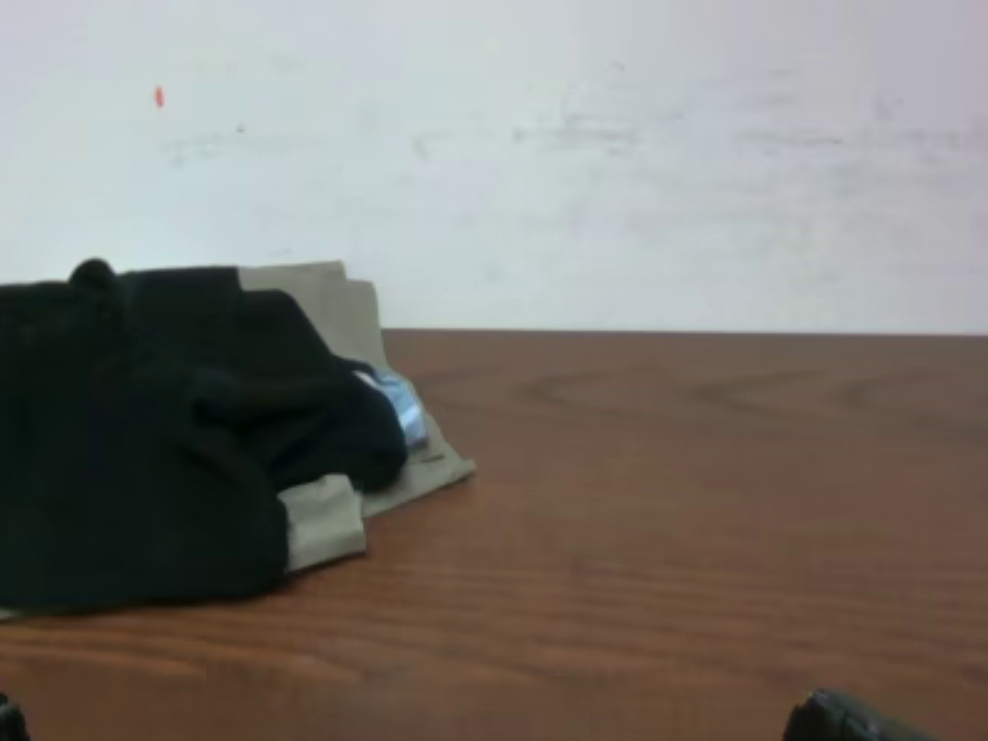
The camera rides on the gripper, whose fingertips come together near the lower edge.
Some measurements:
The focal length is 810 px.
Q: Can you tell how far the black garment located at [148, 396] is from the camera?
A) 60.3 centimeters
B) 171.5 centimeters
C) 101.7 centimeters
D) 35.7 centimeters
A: D
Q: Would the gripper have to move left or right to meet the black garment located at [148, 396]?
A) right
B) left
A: B
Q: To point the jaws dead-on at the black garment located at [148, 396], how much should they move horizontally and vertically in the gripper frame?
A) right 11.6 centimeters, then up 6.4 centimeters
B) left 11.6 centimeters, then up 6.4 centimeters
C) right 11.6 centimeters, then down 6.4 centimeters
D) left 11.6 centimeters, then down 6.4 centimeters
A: D
